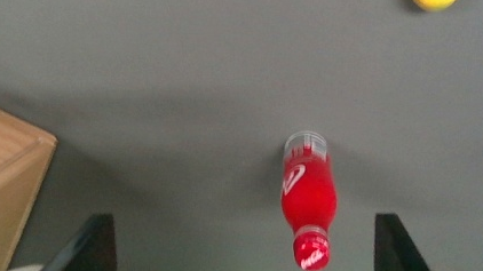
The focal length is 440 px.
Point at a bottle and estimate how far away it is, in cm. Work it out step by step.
Position in the image: (309, 191)
Edge pixels: (282, 201), (335, 201)
Size in the image = 335 - 282 = 53 px
Physical size ≈ 4.7 cm
Distance from the camera = focal length × physical size / size in the image = 440 × 4.7 / 53 = 39.0 cm
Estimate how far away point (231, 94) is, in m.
0.496
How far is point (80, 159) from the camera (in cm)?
52.0
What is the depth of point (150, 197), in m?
0.531
